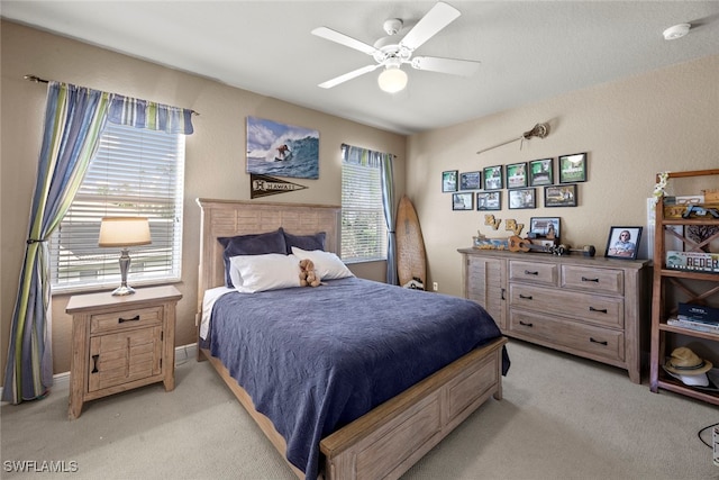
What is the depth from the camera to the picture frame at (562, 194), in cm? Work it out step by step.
Edge pixels: (543, 195), (577, 195)
Actual size across the line of sight ~ 36.3 cm
Size in the image = 577 - 543 = 34 px
Focal length ~ 310 px
Distance from the camera = focal length * actual size / size in the image = 310 * 36.3 / 34 = 331.0 cm
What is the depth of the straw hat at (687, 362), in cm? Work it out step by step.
Edge pixels: (663, 364), (712, 364)
Actual size across the line of sight ~ 36.2 cm
Size in the image = 712 - 663 = 49 px
Distance from the camera = focal length * actual size / size in the image = 310 * 36.2 / 49 = 229.0 cm
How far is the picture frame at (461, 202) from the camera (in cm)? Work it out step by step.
Edge pixels: (451, 201), (474, 201)
Actual size across the line of sight ~ 30.5 cm
Size in the image = 474 - 451 = 23 px
Distance from the camera = focal length * actual size / size in the image = 310 * 30.5 / 23 = 411.1 cm
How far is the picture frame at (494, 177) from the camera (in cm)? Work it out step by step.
Edge pixels: (493, 165), (493, 190)
Actual size across the line of sight ~ 30.3 cm
Size in the image = 190 - 165 = 25 px
Distance from the camera = focal length * actual size / size in the image = 310 * 30.3 / 25 = 375.7 cm
